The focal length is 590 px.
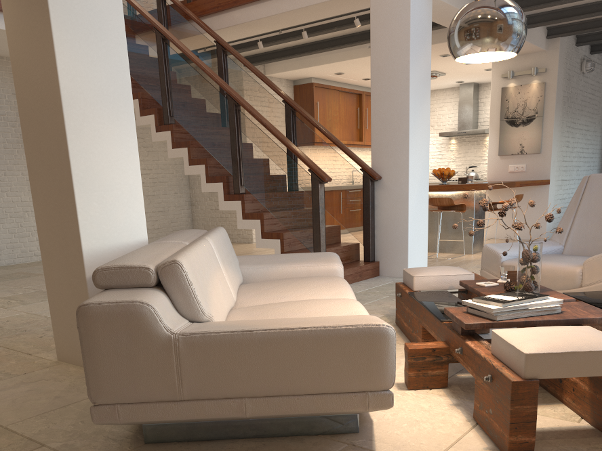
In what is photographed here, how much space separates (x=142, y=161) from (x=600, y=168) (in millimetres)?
8637

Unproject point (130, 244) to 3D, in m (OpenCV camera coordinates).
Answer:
(-1.00, 0.12, 3.53)

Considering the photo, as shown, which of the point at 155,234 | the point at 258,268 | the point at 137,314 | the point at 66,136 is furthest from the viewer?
the point at 155,234

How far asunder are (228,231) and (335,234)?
4699mm

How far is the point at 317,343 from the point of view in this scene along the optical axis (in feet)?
6.70

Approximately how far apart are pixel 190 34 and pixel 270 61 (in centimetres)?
249

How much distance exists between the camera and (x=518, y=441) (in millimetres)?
2033

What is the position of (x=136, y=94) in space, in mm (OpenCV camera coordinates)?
(-1857, -1442, 7139)

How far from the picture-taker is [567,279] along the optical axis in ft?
12.7

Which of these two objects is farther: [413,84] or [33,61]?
[413,84]

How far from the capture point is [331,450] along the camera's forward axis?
218 cm

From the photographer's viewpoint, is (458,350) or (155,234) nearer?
(458,350)

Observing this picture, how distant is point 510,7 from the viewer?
2.55 metres

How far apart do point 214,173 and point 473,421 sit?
4717 mm

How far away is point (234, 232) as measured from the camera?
35.9 feet

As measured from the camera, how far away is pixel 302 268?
3.98 meters

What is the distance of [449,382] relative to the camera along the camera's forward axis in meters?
2.91

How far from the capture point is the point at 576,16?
8.16m

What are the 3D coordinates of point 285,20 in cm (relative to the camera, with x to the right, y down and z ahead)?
(-19, -236, 762)

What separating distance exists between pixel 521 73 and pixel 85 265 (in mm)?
8086

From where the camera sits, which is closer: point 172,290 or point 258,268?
point 172,290

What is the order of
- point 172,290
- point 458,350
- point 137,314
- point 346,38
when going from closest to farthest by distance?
point 137,314
point 172,290
point 458,350
point 346,38

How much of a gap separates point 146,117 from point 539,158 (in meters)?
5.91
